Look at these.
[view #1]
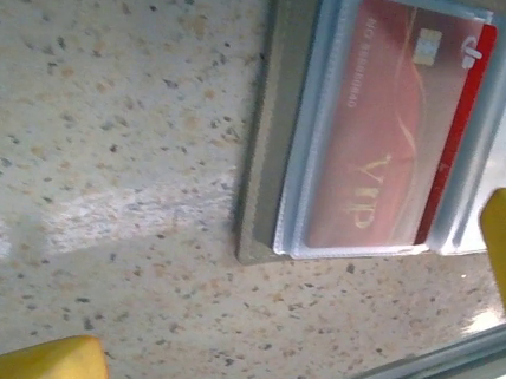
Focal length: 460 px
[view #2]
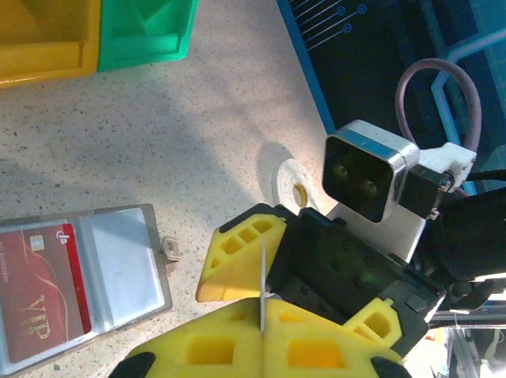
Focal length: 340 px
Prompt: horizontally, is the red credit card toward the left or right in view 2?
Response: Left.

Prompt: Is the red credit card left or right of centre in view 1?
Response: Right.

